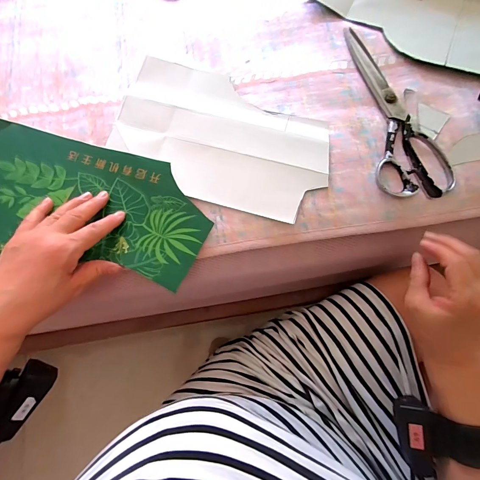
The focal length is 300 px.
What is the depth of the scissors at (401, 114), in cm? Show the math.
Opposite edges: (343, 33), (454, 186)
True size parallel to the image plane ≈ 24.5 cm
Size in pixels = √((454 - 343)² + (186 - 33)²) = 189 px
Depth = focal length × true size / size in pixels = 300 × 24.5 / 189 = 38.9 cm
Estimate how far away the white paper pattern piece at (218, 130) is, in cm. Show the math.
Opposite edges: (130, 87), (327, 186)
True size parallel to the image plane ≈ 27.9 cm
Size in pixels = √((327 - 130)² + (186 - 87)²) = 220 px
Depth = focal length × true size / size in pixels = 300 × 27.9 / 220 = 38.0 cm
